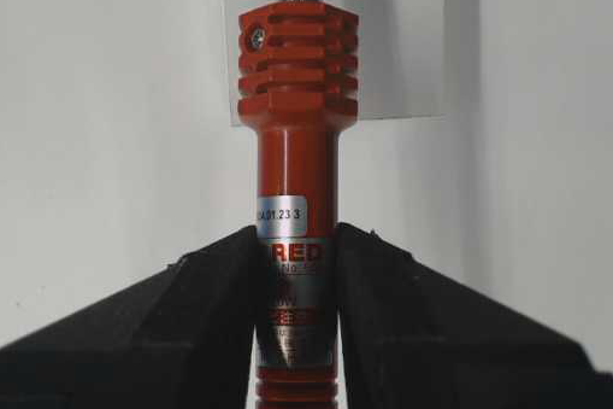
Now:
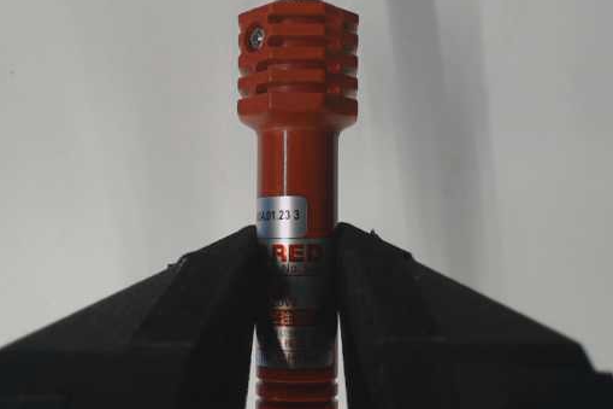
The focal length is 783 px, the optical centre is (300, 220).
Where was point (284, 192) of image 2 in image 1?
moved
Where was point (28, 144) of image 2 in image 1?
hidden
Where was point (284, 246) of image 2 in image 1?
moved
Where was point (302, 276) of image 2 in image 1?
moved
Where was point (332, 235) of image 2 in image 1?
on the gripper
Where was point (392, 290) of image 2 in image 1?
on the gripper
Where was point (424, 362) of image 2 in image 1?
on the gripper
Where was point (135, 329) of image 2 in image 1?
on the gripper
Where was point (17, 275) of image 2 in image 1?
out of view
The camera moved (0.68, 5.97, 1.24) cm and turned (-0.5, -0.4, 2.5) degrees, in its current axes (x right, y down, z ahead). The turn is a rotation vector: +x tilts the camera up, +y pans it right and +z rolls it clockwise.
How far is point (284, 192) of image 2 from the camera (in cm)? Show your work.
Same point in image 1: it moved, so can't triangulate
Depth ≈ 15.3 cm
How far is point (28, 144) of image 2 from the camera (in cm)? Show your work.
Same point in image 1: hidden, so can't triangulate
Depth ≈ 21.5 cm
